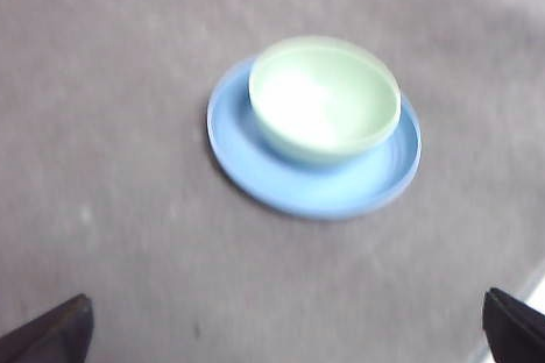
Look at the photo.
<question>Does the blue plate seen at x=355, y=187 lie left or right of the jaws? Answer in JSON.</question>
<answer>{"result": "right"}</answer>
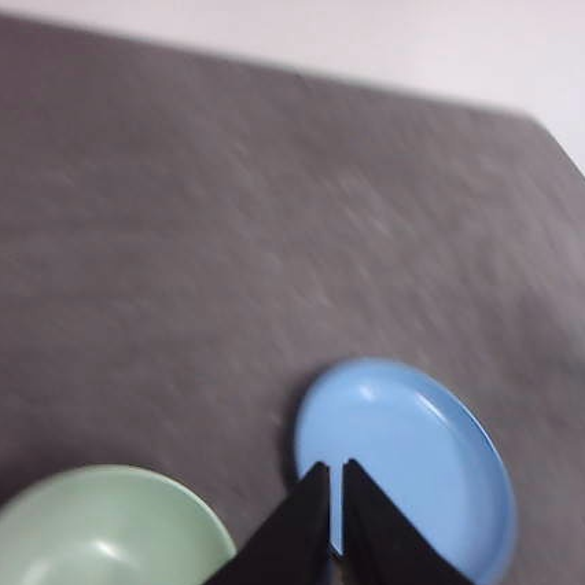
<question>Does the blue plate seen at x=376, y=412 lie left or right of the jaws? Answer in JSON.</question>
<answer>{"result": "right"}</answer>
